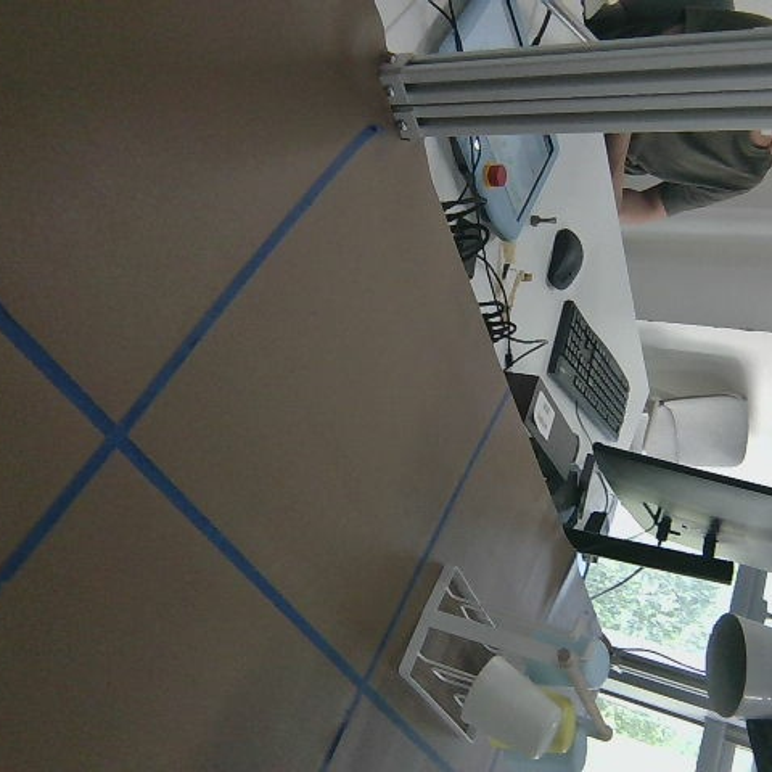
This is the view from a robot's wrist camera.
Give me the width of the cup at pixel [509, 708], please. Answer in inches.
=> 2.5 in
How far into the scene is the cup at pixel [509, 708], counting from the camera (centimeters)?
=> 74.7 cm
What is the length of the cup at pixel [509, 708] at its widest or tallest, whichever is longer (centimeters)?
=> 9.2 cm
